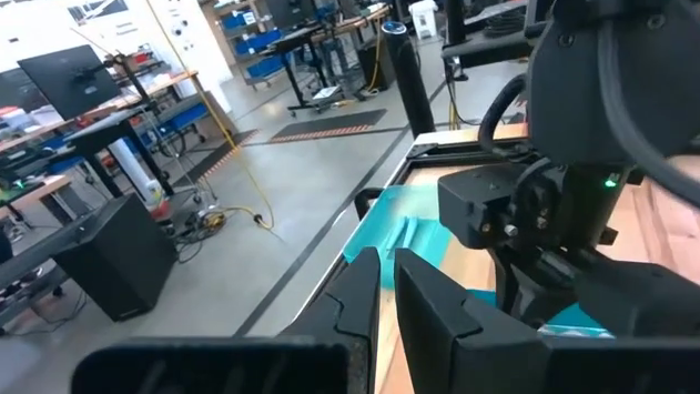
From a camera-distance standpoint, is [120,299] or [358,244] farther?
[120,299]

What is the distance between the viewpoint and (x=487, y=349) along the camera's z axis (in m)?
0.048

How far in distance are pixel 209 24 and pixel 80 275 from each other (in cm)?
479.6

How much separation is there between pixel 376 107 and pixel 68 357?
3.380m

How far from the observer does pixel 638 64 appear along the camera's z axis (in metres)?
0.132

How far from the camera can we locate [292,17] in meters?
4.189

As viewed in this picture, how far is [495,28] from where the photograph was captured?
0.990 metres

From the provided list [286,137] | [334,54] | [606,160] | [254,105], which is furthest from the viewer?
[254,105]

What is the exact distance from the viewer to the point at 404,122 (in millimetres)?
3400

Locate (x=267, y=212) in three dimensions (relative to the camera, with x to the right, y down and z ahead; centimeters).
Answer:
(-63.6, 12.1, 279.5)

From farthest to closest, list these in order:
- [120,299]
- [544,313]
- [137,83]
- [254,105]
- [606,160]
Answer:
[254,105], [137,83], [120,299], [544,313], [606,160]

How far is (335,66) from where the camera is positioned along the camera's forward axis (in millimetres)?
5034

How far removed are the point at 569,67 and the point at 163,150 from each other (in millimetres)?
3863

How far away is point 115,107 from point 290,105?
2451mm

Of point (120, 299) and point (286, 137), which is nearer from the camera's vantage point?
point (120, 299)

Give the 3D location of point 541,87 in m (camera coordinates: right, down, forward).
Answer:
(0.080, -0.046, 0.149)

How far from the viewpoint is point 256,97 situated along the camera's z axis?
6.008 m

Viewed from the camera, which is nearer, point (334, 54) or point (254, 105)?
point (334, 54)

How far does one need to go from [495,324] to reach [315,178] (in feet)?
9.802

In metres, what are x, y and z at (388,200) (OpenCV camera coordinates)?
(0.069, 0.006, 0.639)

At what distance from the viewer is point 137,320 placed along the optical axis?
2153 mm

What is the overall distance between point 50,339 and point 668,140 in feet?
10.163

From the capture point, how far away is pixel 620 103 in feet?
0.437
